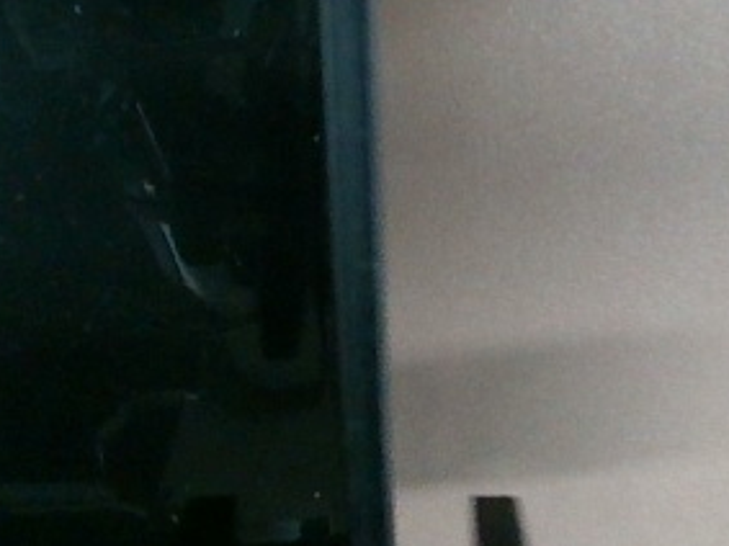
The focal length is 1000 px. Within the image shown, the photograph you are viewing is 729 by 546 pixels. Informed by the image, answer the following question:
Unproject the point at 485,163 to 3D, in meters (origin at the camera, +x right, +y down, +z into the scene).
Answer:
(0.021, -0.019, 0.172)

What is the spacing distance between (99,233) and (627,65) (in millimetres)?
95

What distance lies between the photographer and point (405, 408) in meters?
0.20

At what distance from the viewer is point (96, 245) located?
6.89 inches

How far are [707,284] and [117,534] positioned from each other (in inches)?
4.79

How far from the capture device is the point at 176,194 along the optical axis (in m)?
0.17

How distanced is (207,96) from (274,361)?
0.166 ft

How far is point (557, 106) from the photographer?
167 mm

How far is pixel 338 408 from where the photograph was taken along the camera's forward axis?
159 mm

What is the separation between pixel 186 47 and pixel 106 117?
1.8cm

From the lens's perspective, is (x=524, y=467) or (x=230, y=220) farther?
(x=524, y=467)

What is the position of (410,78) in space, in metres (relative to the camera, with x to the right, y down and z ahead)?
(0.008, -0.033, 0.167)

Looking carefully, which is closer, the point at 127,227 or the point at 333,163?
the point at 333,163

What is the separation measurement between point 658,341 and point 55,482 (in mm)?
116

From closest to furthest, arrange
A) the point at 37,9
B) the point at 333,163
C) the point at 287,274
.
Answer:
the point at 333,163 → the point at 37,9 → the point at 287,274

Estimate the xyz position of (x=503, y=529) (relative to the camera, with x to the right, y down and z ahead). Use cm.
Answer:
(2.0, 3.7, 14.9)

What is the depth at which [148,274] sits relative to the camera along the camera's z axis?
178mm

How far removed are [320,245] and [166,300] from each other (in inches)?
1.14

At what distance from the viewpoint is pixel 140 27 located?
0.525 ft

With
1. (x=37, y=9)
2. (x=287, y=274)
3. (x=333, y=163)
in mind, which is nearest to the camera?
(x=333, y=163)

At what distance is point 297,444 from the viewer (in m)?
0.19

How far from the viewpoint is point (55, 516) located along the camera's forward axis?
197mm
